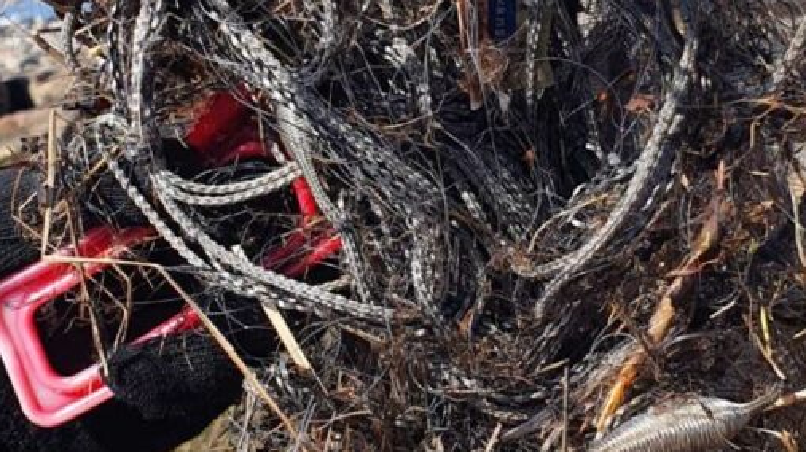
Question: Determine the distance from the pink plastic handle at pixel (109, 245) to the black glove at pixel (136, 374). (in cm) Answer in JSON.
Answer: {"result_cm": 4.6}

